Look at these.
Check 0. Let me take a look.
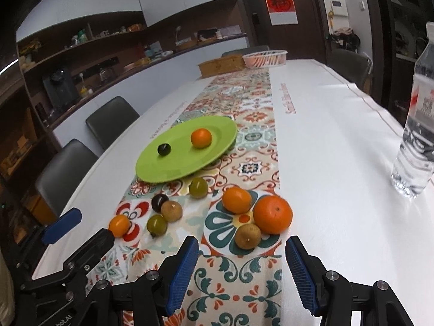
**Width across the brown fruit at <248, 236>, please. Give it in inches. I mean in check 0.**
around 1.0 in

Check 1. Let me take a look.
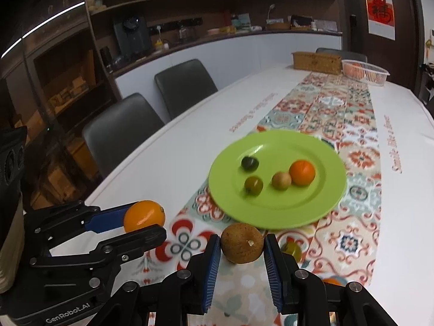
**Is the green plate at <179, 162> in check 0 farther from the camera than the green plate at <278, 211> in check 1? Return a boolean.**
true

